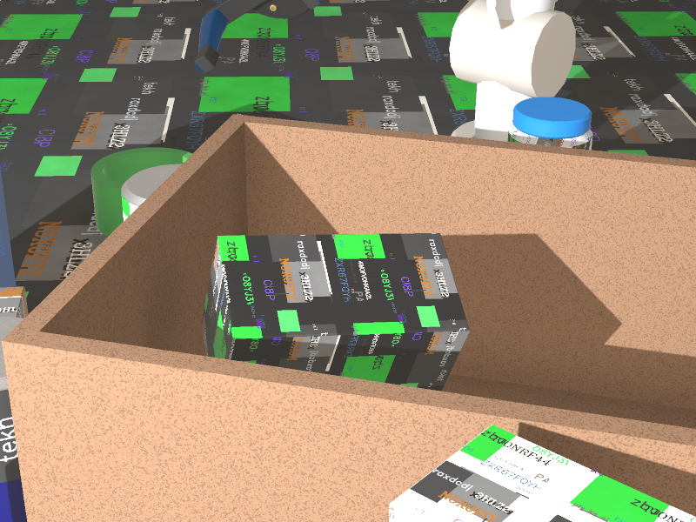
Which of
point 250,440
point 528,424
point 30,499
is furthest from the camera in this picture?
point 30,499

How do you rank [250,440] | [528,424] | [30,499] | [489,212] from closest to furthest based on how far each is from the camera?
[528,424] < [250,440] < [30,499] < [489,212]

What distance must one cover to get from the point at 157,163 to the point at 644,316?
0.48 metres

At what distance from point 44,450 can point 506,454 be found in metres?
0.22

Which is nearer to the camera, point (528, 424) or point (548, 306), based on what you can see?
point (528, 424)

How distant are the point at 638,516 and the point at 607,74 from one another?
1.07m

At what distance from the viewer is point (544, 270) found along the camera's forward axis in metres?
0.75

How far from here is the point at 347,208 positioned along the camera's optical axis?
76.7cm

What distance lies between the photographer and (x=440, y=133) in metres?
1.22

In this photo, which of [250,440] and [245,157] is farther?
[245,157]

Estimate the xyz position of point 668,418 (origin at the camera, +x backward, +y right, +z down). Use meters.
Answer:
(-0.758, 0.206, 0.101)

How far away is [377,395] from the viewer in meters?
0.48

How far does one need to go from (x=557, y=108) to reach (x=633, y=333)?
0.27 m

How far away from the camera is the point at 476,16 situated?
1.06 meters

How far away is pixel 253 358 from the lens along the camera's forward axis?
0.59 m

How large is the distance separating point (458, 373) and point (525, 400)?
0.169 feet

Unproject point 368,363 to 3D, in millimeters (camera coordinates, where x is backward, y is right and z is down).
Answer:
(-619, 11, 54)

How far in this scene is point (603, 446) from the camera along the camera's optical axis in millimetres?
459

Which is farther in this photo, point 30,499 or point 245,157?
point 245,157

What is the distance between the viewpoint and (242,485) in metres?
0.51

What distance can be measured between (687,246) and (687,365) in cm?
8.4

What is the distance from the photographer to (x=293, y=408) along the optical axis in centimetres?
48.8

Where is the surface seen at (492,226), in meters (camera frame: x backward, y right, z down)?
(-0.747, 0.092, -0.022)
